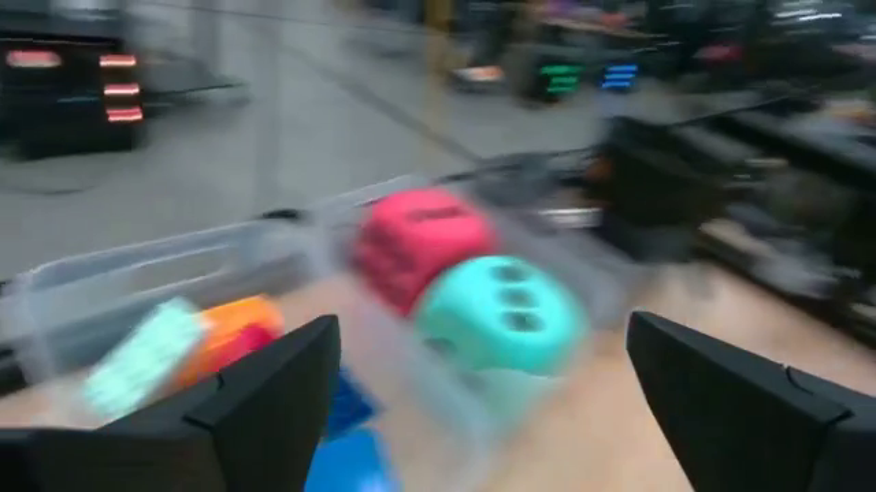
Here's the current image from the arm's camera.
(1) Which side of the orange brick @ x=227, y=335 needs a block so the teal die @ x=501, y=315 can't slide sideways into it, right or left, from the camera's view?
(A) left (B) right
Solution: B
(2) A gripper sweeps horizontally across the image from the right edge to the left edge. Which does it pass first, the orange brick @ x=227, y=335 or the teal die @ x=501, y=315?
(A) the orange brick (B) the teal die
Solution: B
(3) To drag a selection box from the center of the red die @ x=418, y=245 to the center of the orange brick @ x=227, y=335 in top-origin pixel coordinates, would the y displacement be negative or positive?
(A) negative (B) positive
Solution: B
